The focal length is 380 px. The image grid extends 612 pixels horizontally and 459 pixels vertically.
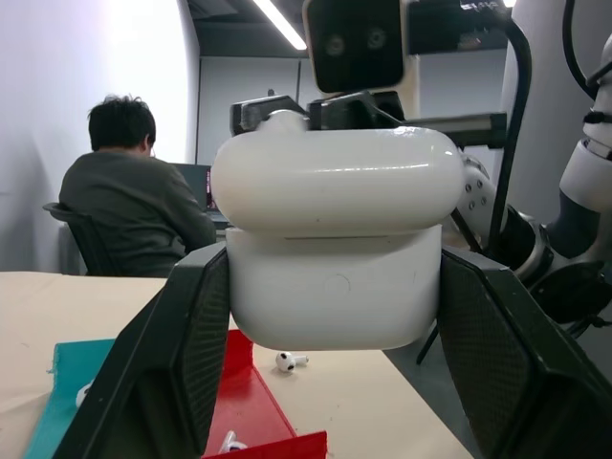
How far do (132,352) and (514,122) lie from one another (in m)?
0.167

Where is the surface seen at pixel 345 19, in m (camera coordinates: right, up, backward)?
(0.019, 0.086, -0.151)

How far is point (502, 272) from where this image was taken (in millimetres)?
75

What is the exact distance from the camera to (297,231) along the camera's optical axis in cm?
7.9

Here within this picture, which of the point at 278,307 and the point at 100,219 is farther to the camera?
the point at 100,219

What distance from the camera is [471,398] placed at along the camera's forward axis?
0.073 meters

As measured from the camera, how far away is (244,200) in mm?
75

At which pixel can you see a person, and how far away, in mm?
[135,201], 958 mm

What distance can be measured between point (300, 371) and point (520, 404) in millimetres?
378

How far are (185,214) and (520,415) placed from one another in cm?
100.5

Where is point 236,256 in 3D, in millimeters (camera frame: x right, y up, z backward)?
(-15, -6, -87)

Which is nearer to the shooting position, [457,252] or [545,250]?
[457,252]

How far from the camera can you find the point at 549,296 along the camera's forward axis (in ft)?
0.981

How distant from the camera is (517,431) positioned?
2.46 inches

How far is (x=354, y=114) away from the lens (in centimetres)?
12.1

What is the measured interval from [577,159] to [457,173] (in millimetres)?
269

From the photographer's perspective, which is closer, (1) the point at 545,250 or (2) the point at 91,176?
(1) the point at 545,250

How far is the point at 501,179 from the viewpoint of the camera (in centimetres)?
19.6

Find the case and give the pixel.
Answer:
[335, 259]
